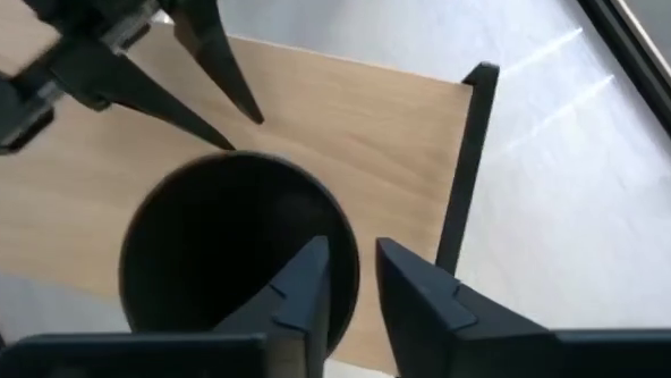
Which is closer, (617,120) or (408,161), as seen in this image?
(408,161)

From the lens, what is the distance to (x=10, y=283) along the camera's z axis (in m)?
0.40

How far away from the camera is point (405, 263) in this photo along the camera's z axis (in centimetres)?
8.7

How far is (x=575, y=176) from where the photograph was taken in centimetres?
37.8

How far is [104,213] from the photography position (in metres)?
0.25

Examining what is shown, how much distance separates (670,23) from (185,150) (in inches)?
18.57

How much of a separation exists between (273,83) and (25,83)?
133 mm

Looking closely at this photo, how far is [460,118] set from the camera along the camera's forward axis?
239 mm

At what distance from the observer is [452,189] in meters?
0.22

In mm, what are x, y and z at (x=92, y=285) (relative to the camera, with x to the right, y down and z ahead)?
(-168, 67, 248)

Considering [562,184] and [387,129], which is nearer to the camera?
[387,129]

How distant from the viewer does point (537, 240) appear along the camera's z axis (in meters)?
0.38

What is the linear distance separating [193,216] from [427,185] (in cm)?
15.7

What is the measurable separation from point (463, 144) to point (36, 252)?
296 millimetres

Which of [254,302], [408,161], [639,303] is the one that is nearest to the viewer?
[254,302]

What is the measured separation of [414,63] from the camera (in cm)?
39.3

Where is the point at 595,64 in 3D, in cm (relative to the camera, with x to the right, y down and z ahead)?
(26.9, -12.9, 38.4)

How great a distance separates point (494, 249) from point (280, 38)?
31.8cm

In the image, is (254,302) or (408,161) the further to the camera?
(408,161)

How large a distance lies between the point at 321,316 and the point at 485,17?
1.352 ft

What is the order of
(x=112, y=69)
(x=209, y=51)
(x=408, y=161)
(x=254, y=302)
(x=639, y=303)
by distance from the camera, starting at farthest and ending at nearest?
(x=639, y=303) > (x=408, y=161) > (x=209, y=51) > (x=112, y=69) > (x=254, y=302)

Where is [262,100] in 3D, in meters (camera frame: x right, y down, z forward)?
(-0.049, -0.059, 0.246)

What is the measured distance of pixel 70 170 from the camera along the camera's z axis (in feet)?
0.83
